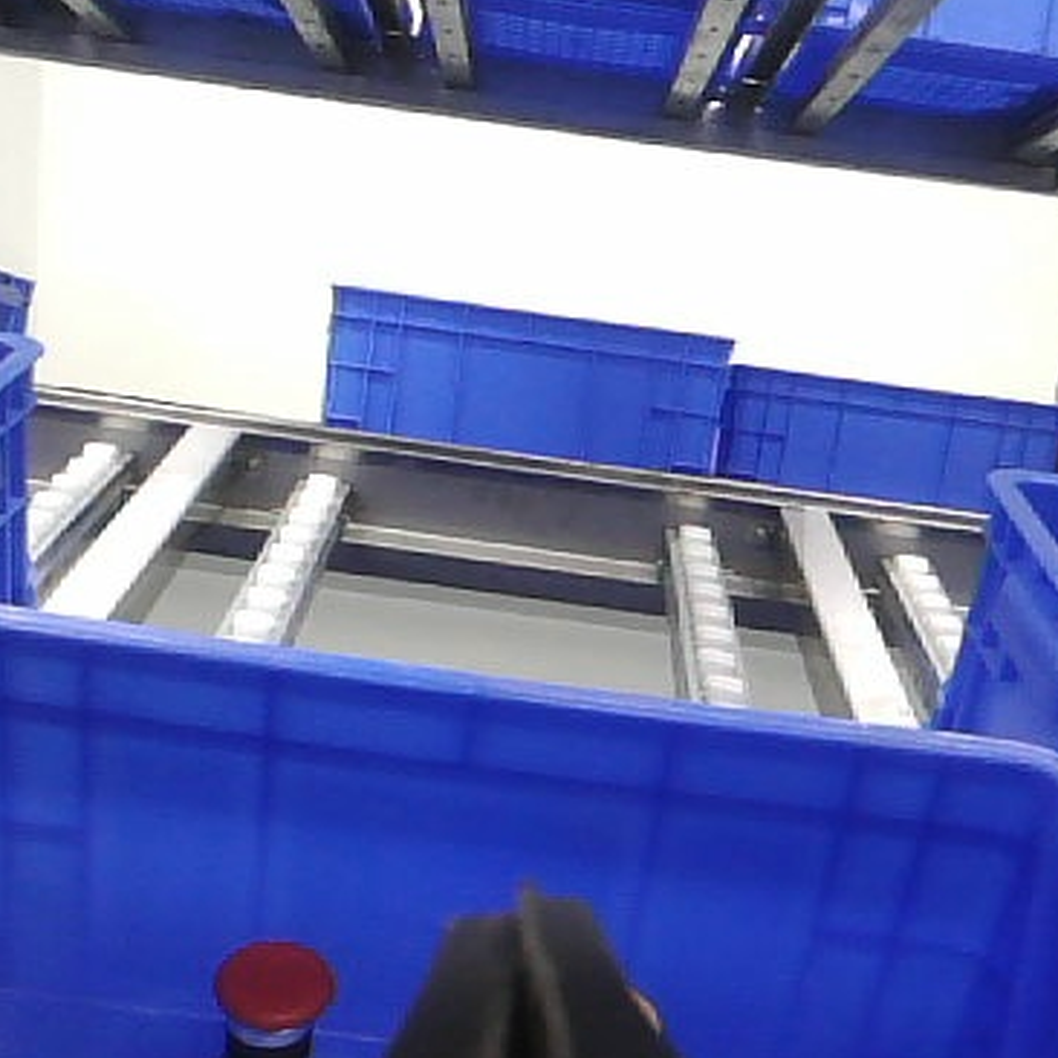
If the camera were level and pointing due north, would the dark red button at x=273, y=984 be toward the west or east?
west

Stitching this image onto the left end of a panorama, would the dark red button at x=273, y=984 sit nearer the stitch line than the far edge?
no

